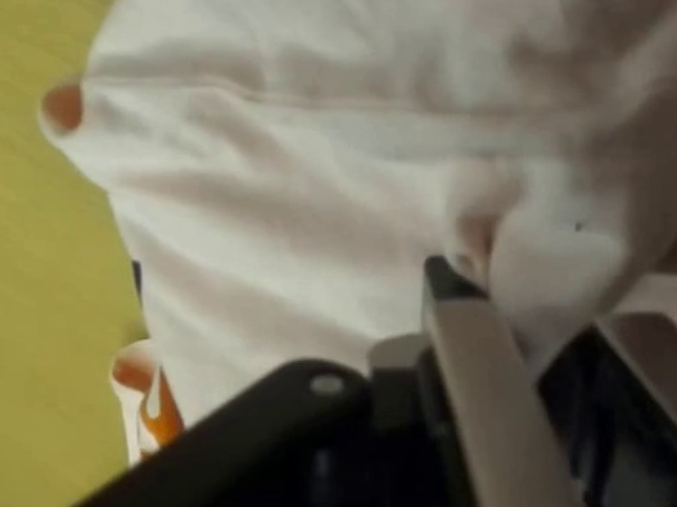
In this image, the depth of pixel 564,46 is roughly 13.4 centimetres.
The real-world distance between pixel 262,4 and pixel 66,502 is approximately 34.3 centimetres.
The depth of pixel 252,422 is 11.1 centimetres.
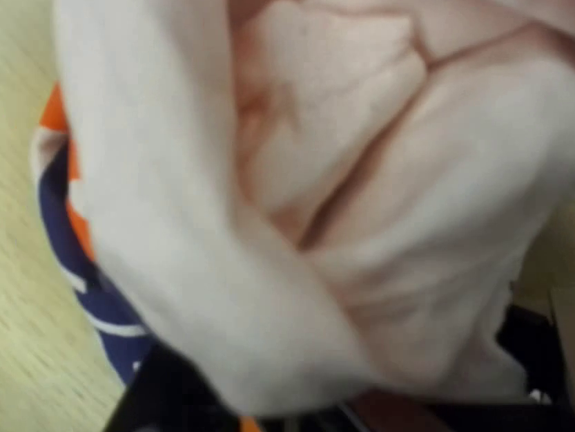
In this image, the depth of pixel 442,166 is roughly 8.9 centimetres.
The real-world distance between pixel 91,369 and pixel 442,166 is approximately 13.7 centimetres.
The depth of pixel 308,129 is 9.2 centimetres.
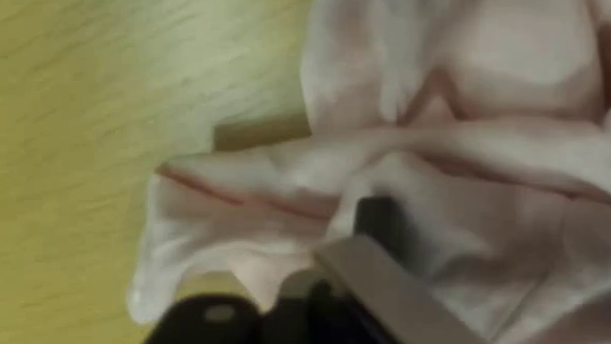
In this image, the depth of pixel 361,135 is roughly 17.5 centimetres.
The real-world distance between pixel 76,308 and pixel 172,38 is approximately 11.1 centimetres.
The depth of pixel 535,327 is 15.9 centimetres.
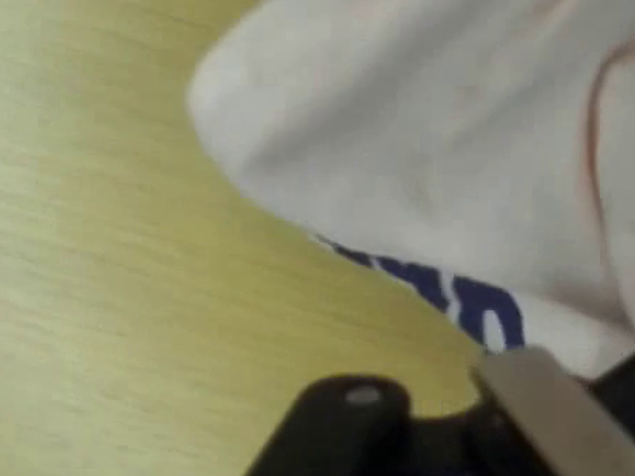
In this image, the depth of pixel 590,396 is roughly 11.5 centimetres.
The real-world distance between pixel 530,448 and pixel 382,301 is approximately 21.0 centimetres.
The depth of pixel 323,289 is 32.3 centimetres.
